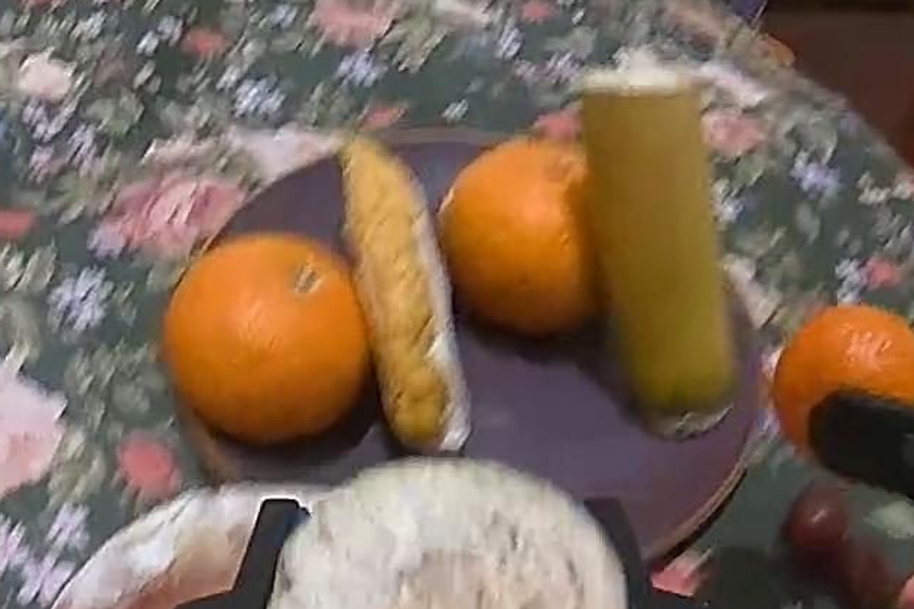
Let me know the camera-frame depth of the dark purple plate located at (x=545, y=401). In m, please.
It's 0.285 metres away.
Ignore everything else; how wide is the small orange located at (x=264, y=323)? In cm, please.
About 5.7 centimetres.
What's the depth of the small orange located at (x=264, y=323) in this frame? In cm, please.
Roughly 23.7 centimetres.
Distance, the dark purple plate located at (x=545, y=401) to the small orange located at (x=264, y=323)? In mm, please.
I get 98 millimetres.
